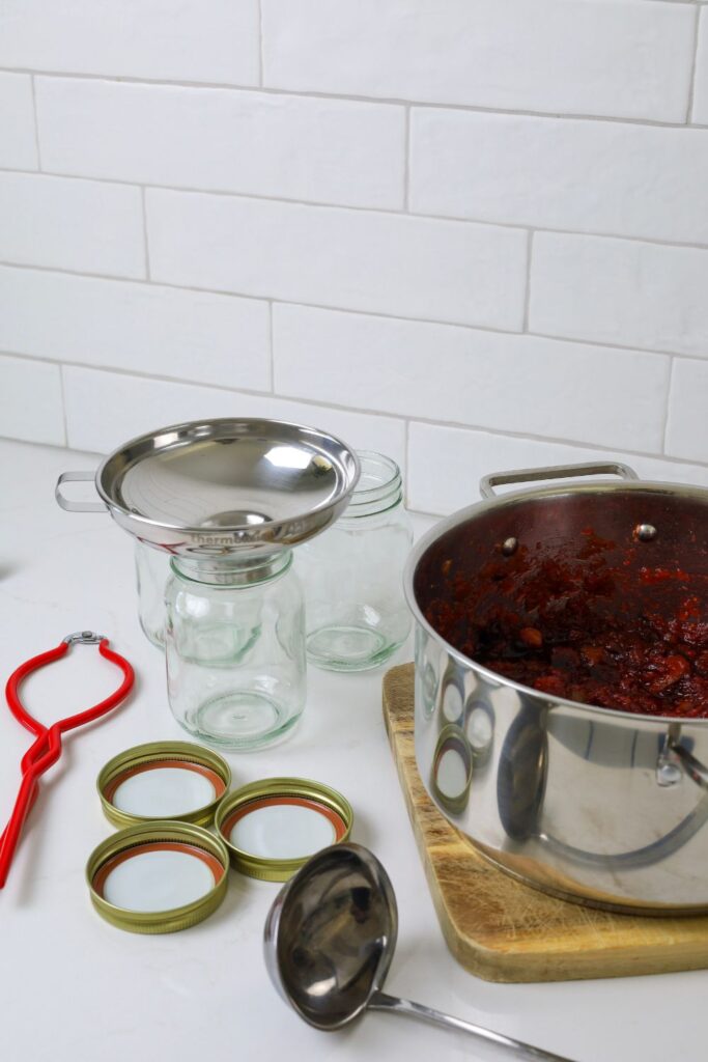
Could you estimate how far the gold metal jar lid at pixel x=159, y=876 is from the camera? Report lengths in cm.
98.8 centimeters
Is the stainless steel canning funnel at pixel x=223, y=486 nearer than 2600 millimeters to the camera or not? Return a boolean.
true
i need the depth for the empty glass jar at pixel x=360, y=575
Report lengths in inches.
46.2 inches
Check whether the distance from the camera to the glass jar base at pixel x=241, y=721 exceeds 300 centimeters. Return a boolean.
false
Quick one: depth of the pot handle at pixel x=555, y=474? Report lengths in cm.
108.6 centimeters
